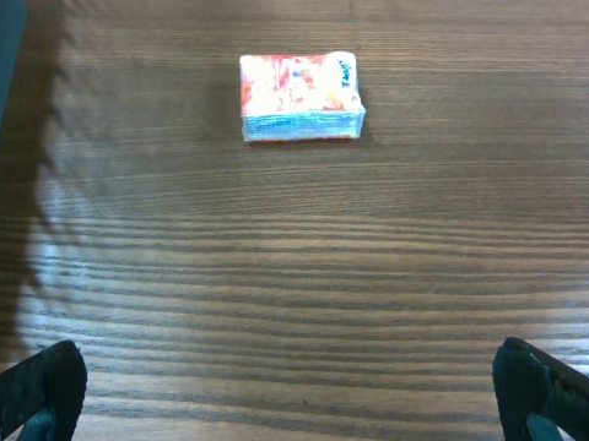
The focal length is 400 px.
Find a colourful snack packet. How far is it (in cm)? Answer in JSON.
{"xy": [300, 92], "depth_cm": 23.7}
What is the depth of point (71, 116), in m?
0.26
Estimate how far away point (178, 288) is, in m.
0.21
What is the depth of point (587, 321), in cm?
21.4
